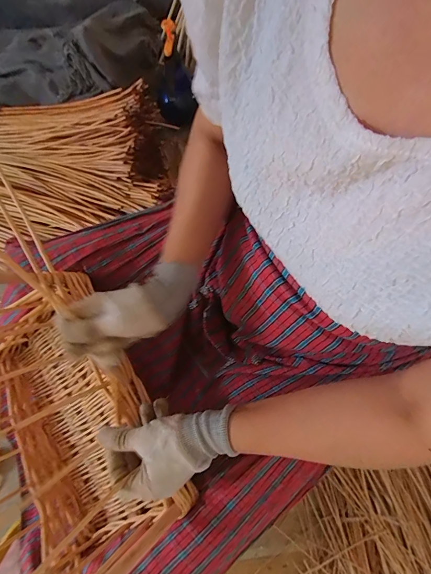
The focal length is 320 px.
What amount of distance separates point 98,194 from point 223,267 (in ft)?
1.859

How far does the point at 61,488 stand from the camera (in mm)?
513

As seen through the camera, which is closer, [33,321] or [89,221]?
[33,321]

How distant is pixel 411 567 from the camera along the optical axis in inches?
23.25

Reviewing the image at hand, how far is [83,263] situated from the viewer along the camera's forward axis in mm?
486

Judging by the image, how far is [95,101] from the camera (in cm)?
87.9

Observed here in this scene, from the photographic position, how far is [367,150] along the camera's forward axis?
17.0cm

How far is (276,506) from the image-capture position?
0.397 m

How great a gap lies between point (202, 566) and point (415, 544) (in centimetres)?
47.8

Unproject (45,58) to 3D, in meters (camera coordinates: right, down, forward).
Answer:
(-0.485, -0.651, 0.905)

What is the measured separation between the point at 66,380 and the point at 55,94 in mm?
827

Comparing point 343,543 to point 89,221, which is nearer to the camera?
point 343,543

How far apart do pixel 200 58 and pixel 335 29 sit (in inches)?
4.79

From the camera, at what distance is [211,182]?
0.384 m

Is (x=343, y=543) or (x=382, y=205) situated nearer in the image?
(x=382, y=205)

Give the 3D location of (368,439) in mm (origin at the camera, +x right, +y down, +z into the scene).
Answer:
(133, 133, 277)

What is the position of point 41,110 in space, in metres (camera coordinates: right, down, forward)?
(-0.494, -0.500, 0.899)

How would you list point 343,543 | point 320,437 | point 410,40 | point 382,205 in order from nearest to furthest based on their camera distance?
1. point 410,40
2. point 382,205
3. point 320,437
4. point 343,543

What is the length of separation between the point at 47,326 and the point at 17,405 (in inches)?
5.63

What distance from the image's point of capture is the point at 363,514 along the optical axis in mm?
640

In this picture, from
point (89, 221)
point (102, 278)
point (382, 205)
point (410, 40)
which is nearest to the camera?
point (410, 40)

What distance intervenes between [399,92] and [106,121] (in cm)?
79.5

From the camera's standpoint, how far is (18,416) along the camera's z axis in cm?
52.8
